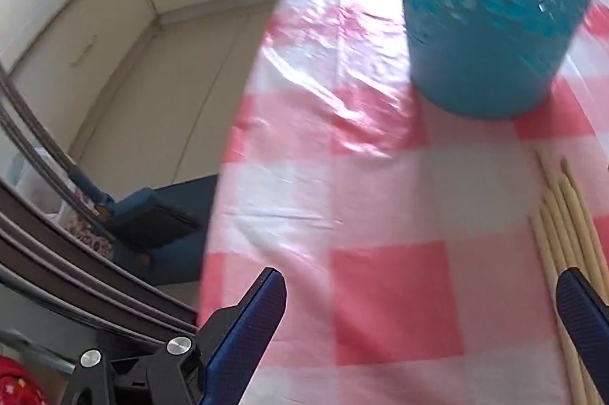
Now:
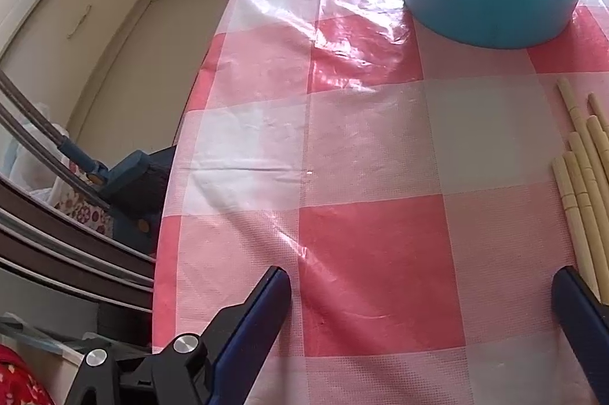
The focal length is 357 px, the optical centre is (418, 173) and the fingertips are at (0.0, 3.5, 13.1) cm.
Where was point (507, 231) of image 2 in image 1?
[496, 268]
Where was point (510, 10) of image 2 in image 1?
[499, 89]
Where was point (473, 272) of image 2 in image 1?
[470, 299]
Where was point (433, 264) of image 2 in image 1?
[439, 293]
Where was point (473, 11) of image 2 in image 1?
[469, 90]
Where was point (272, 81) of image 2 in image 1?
[300, 142]
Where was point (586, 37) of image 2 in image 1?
[562, 106]
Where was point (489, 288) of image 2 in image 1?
[483, 311]
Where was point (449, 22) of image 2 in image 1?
[449, 98]
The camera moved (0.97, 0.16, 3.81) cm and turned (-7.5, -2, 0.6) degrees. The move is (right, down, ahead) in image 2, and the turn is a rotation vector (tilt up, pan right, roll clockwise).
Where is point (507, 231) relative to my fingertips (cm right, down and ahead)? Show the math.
In image 1: (496, 268)
Lens distortion: too large to triangulate
Depth by eye ≈ 12.6 cm
Right of the camera = (x - centre x) * depth / focal length = (507 - 418) * 12.6 / 357 = 3.1 cm
Down from the camera = (y - centre y) * depth / focal length = (231 - 173) * 12.6 / 357 = 2.0 cm
From the fingertips = (right, down, depth) - fingertips = (3.1, 2.0, 12.6) - (0.0, 3.5, 13.1) = (3.1, -1.5, -0.5) cm
Between the fingers? maybe
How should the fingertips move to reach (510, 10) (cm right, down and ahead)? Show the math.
In image 1: (499, 89)
Lens distortion: too large to triangulate
Depth by eye ≈ 14.6 cm
Right of the camera ≈ 4.1 cm
Down from the camera ≈ -7.4 cm
From the fingertips = (right, down, depth) - fingertips = (4.1, -7.4, 14.6) - (0.0, 3.5, 13.1) = (4.1, -10.9, 1.5) cm
Between the fingers? no
